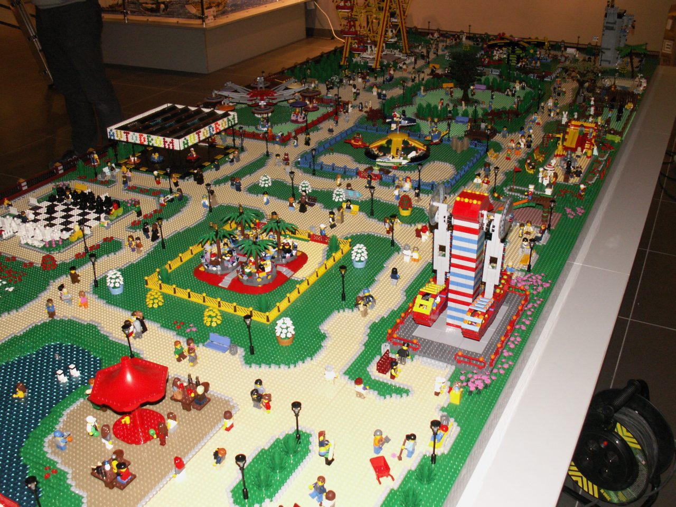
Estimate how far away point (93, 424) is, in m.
1.109
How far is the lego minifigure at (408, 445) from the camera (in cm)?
106.3
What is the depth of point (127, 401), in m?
1.041
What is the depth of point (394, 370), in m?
1.206
